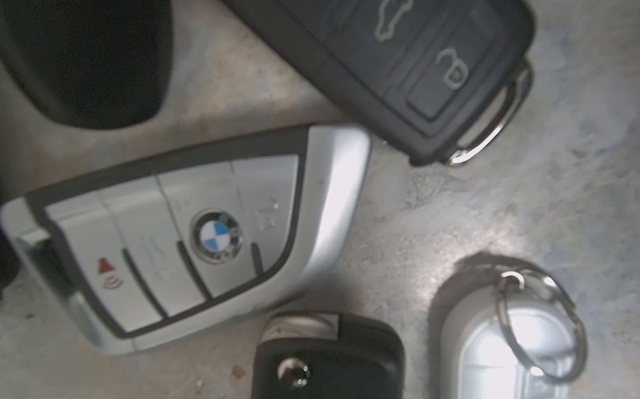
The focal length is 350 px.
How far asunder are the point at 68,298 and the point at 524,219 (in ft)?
0.339

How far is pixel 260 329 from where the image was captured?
87 mm

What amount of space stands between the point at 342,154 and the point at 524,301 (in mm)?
53

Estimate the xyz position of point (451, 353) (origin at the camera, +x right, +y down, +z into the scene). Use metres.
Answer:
(0.031, 0.035, 0.079)

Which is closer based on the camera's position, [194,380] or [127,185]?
[127,185]

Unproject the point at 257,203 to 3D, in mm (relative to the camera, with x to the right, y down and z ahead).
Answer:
(-12, 1, 68)

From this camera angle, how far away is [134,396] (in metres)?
0.093

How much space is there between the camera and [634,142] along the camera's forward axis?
7.5 cm

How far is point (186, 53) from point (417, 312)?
76 mm

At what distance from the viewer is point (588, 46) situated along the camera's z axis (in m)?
0.071

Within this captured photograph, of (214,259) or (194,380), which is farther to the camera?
(194,380)

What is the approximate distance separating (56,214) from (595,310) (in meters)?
0.126

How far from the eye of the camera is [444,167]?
0.077 meters

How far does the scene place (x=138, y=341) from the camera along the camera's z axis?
76 mm

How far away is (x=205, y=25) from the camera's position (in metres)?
0.073

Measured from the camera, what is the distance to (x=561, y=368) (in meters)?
0.074

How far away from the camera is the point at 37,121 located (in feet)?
0.255

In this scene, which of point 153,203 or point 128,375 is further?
point 128,375

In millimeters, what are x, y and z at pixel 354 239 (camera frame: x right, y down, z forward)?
(8, 9, 81)

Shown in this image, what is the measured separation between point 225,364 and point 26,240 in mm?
52

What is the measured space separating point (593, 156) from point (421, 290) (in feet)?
0.154
